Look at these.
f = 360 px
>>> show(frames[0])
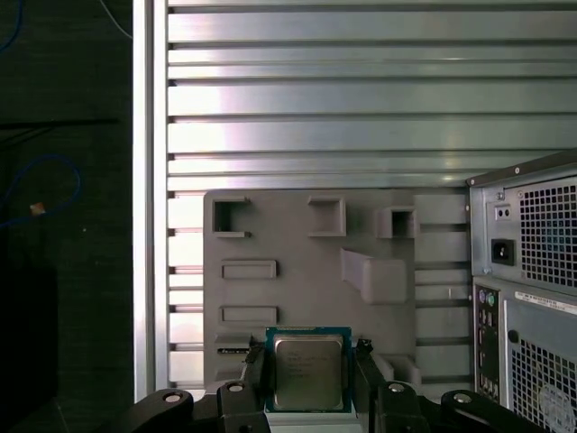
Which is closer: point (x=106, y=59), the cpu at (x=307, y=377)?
cpu at (x=307, y=377)

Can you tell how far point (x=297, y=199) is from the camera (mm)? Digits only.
371

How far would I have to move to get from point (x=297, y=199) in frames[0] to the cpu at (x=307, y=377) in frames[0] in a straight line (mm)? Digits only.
245

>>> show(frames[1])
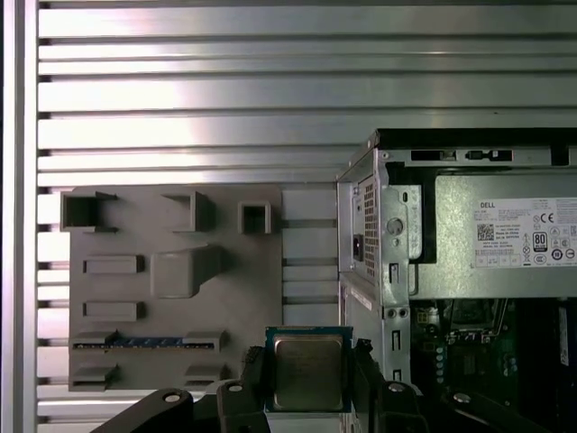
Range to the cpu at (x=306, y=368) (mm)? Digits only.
152

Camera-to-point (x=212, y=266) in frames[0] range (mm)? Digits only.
368

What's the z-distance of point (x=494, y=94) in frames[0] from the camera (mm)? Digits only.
381

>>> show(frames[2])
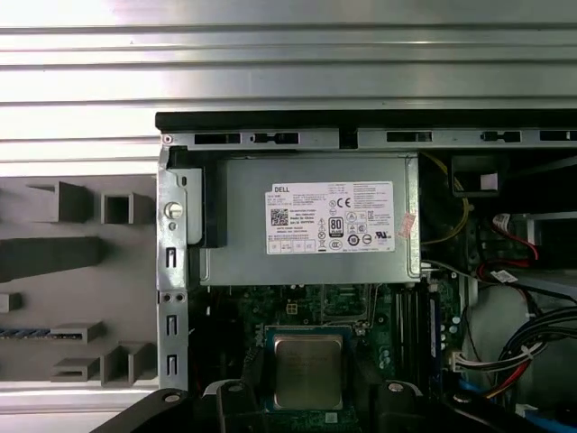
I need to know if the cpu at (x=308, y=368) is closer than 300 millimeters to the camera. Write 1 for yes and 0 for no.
1

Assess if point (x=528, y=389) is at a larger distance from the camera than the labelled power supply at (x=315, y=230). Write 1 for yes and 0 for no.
1

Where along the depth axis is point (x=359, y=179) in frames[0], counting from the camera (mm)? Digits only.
379

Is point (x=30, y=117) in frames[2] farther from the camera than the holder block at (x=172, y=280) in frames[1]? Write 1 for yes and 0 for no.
1

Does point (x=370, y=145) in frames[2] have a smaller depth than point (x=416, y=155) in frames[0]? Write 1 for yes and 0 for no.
1

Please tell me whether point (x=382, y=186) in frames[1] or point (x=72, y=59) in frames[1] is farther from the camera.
point (x=72, y=59) in frames[1]

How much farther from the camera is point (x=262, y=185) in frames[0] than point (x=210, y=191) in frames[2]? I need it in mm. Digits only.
172

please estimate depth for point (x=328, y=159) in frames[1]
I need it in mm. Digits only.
378

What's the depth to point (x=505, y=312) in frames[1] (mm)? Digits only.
357

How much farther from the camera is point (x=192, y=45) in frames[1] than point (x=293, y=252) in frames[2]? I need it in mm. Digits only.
165

